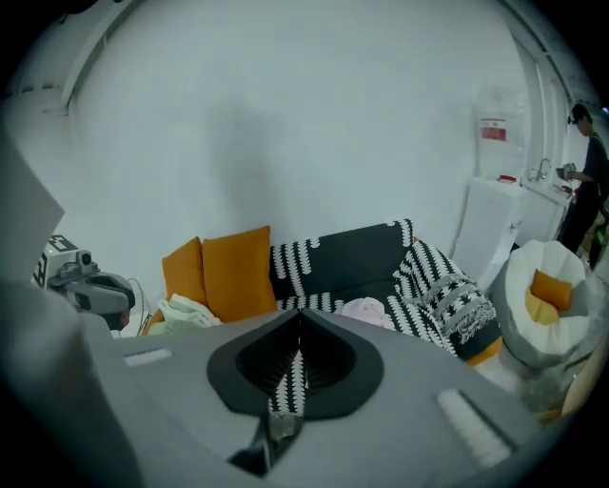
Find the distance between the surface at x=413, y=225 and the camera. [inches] Maybe 25.6 in.
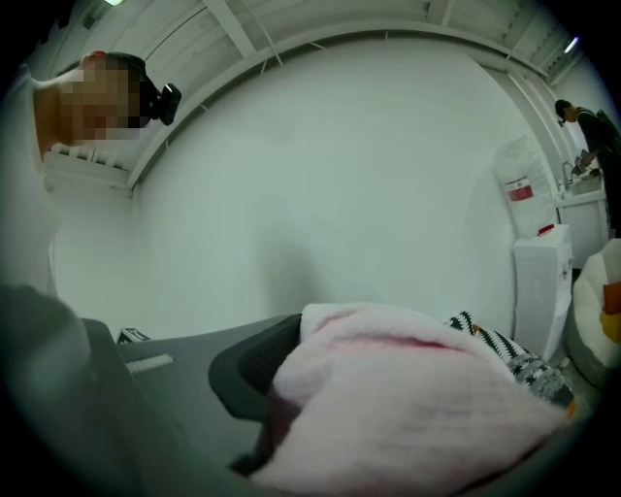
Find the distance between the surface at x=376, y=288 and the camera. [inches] Maybe 24.0 in.
